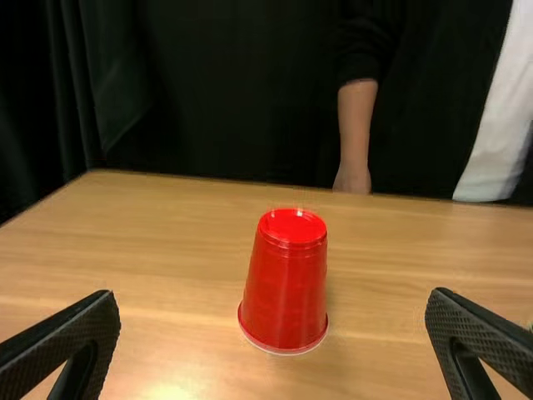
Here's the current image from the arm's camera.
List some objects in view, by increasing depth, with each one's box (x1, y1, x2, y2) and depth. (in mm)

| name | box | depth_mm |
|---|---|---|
| red plastic cup | [237, 209, 328, 355] | 288 |
| black curtain | [0, 0, 339, 221] | 673 |

